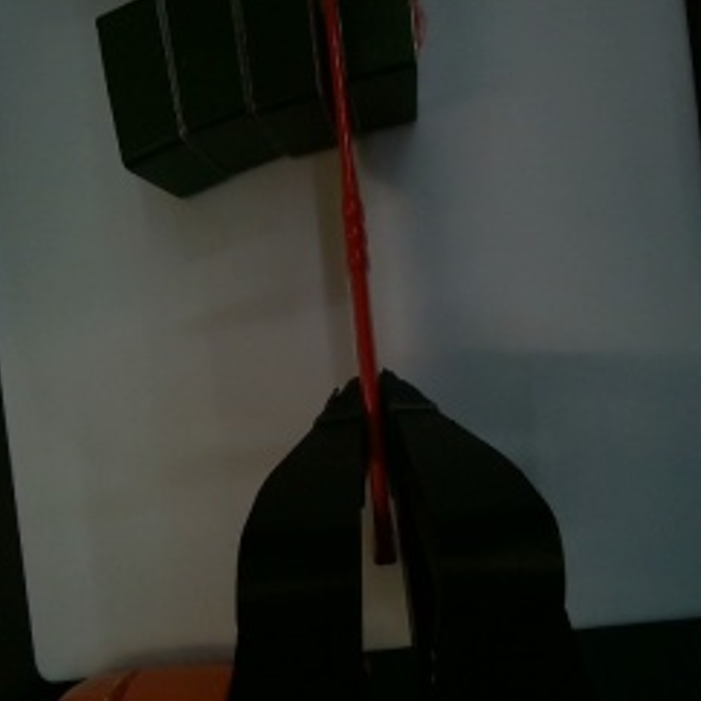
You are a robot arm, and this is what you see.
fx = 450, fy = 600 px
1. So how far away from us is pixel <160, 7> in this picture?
12.9 centimetres
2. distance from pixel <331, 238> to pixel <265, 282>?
2.8 centimetres
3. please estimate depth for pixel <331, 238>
16.3 centimetres
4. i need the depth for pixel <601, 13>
15.0 centimetres
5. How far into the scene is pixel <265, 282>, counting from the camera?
16.9 centimetres
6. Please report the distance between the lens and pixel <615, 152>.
15.1 centimetres
